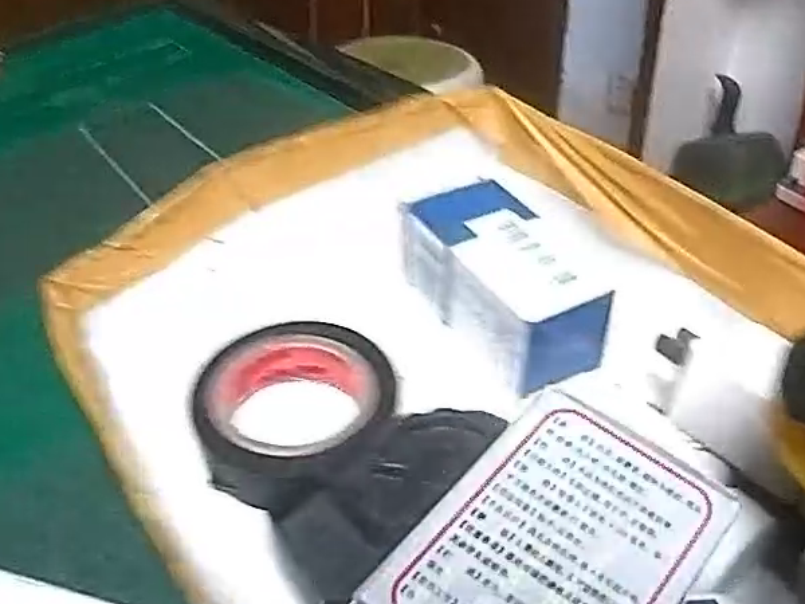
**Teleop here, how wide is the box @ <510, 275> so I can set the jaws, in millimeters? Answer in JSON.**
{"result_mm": 47}

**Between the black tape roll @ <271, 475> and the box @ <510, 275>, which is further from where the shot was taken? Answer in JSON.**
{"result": "box"}

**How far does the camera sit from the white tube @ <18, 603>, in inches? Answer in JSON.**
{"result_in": 7.2}

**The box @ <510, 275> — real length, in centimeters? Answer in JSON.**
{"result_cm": 7.7}

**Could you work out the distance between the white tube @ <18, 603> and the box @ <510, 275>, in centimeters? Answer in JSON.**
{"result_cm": 16.7}

